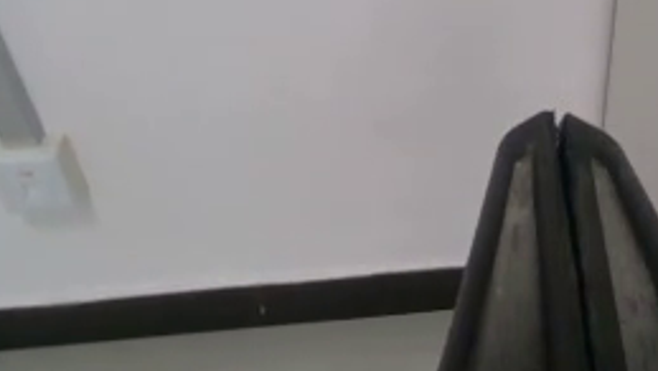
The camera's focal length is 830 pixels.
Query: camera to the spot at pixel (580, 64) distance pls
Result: 70.5 cm
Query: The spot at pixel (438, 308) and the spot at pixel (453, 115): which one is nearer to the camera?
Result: the spot at pixel (453, 115)
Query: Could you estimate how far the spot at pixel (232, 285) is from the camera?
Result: 88.3 cm
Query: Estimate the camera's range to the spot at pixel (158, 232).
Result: 83.8 cm
